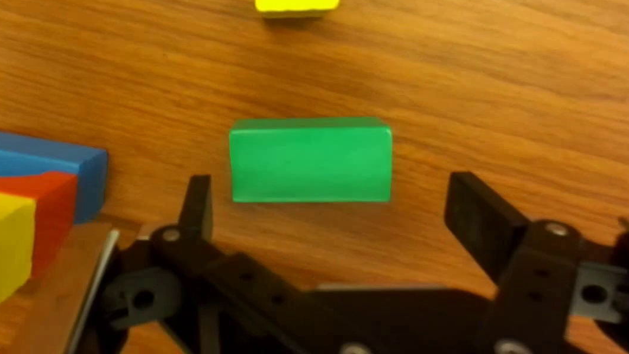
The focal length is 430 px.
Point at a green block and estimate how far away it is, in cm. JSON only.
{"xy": [306, 160], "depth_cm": 16.5}
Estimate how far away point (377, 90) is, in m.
0.19
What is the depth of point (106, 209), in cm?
21.0
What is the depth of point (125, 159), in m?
0.20
